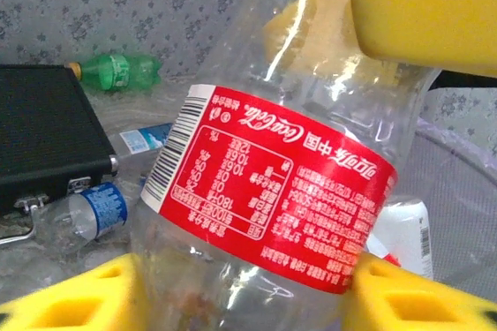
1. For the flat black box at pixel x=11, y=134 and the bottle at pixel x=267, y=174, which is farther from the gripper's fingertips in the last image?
flat black box
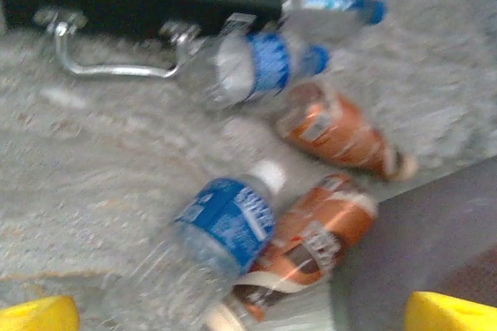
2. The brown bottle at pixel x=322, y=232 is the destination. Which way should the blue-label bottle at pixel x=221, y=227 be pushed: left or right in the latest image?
right
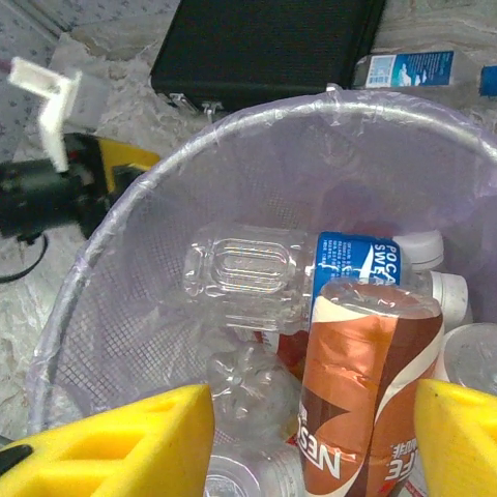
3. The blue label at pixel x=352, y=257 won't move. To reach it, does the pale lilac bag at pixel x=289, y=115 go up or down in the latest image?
down
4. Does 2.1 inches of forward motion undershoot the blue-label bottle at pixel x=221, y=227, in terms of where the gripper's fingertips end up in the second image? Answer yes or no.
yes
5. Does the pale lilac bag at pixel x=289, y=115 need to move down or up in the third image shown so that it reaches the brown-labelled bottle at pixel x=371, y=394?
down
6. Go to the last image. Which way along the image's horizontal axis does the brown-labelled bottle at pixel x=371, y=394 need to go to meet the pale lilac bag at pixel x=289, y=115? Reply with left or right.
left
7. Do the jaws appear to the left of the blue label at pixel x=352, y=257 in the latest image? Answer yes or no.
yes
